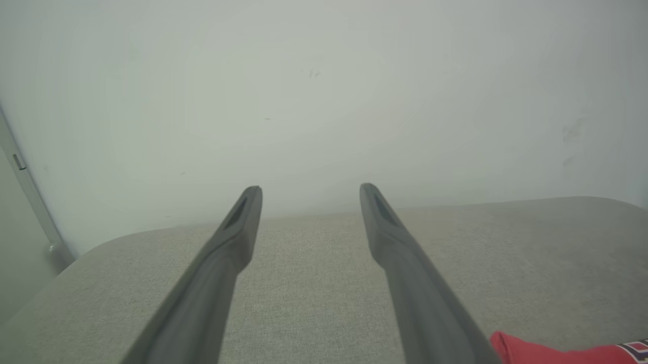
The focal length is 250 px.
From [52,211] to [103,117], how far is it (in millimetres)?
302

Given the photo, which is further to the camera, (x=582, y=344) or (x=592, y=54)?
(x=592, y=54)

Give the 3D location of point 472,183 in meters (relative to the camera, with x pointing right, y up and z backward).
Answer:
(0.411, -0.030, -0.684)

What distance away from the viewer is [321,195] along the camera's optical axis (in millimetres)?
635

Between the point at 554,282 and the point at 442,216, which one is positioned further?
the point at 442,216

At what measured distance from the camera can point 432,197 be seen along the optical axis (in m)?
0.680

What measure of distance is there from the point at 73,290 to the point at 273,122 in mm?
429

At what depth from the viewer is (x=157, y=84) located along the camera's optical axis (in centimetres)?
51.0

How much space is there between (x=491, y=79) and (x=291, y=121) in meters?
0.489

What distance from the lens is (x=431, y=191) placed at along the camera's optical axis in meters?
0.673

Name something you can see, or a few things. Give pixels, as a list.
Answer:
- grey strip (36, 203)
- garment (556, 355)

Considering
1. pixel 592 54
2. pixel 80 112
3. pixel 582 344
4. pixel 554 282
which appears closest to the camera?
pixel 582 344

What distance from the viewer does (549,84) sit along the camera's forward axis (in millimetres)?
612

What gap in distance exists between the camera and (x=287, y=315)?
10.26 inches

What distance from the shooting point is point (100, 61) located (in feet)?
1.586

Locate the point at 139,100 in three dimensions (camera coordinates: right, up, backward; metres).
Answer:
(-0.392, 0.155, -0.517)

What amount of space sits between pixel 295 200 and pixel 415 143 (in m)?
0.334

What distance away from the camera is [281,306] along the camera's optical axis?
0.892 ft
